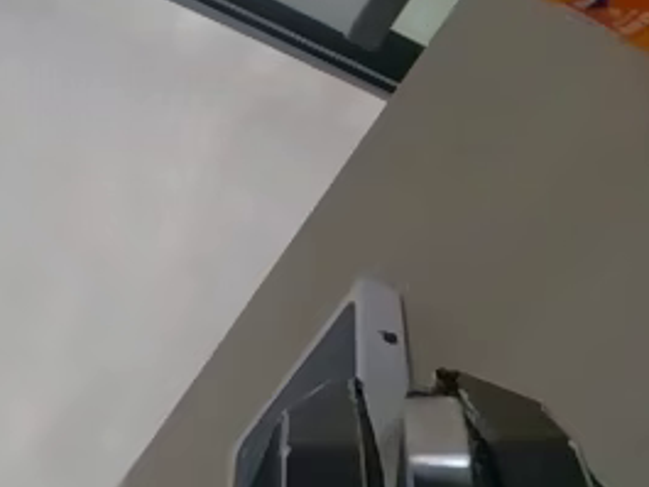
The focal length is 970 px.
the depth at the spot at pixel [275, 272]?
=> 800 mm
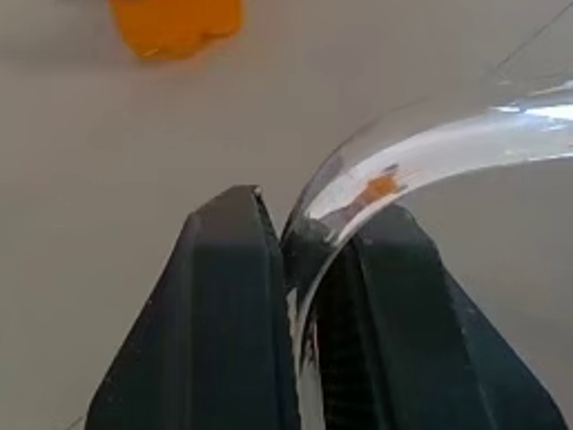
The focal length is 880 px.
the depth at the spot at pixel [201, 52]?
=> 402 mm
